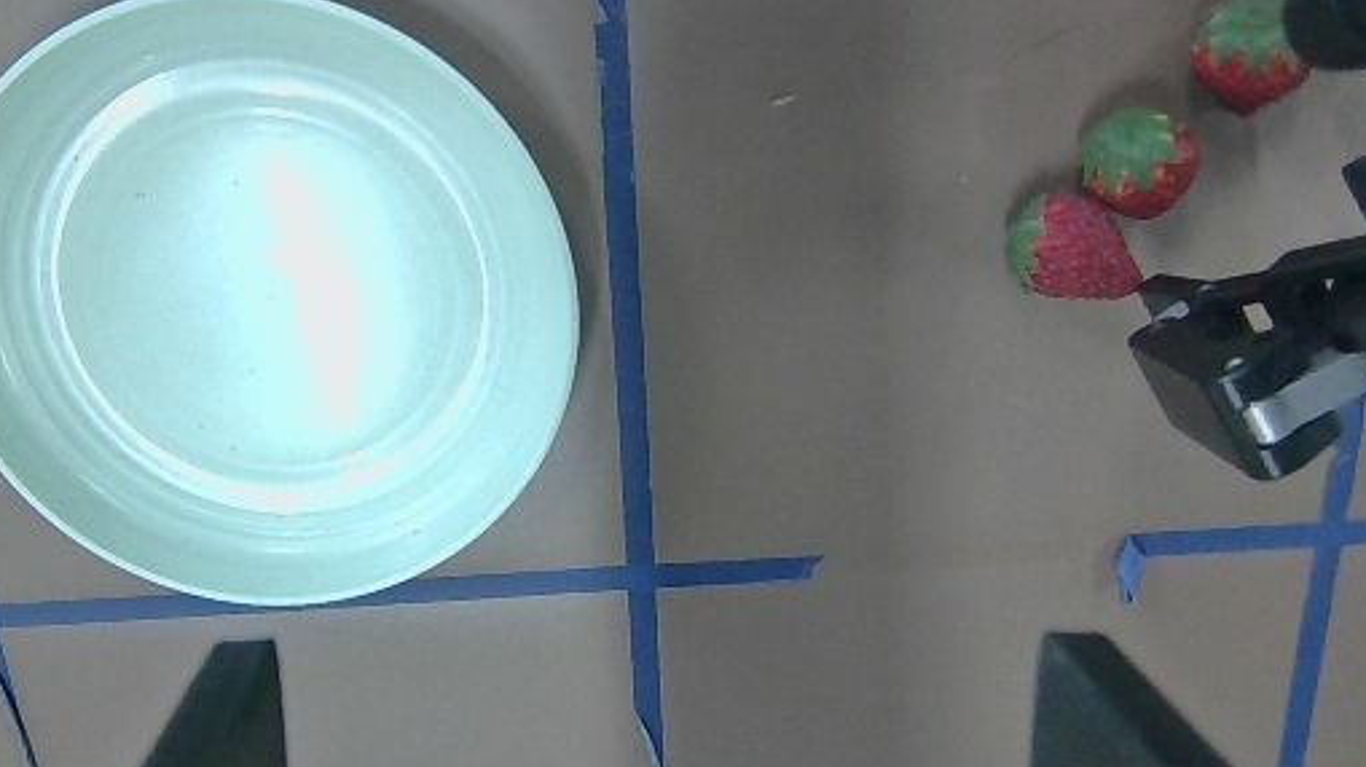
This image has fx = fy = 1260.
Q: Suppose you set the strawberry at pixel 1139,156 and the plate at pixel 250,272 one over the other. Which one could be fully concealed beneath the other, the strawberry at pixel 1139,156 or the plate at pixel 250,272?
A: the strawberry
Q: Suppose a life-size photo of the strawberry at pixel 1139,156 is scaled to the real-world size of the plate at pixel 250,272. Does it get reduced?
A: no
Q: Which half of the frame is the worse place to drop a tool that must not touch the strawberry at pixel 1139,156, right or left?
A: right
